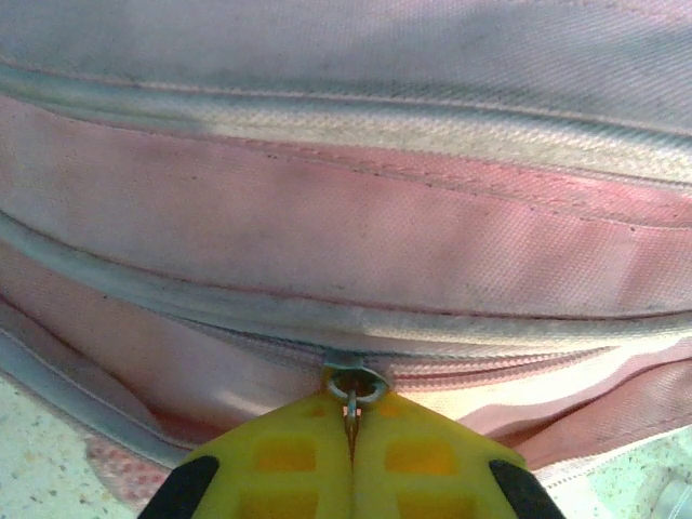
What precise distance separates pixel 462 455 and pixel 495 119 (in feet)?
0.173

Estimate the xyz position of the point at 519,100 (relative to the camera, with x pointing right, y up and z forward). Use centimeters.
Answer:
(2.8, 2.6, 6.7)

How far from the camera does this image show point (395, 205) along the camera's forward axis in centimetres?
7.9

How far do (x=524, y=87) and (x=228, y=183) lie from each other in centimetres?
5.5

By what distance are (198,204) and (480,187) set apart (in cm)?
5.4

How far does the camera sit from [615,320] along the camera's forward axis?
84mm

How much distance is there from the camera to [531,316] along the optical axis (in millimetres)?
82

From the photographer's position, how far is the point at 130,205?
0.275ft

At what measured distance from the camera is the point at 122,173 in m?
0.084

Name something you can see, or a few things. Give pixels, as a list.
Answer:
- pale zip (355, 380)

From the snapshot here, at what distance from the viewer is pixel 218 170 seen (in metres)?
0.080

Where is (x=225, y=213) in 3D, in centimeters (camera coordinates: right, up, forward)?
(-2.3, 0.9, 8.1)

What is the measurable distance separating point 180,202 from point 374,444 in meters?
0.057

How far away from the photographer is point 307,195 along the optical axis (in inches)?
3.12

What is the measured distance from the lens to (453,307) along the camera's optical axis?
0.270ft
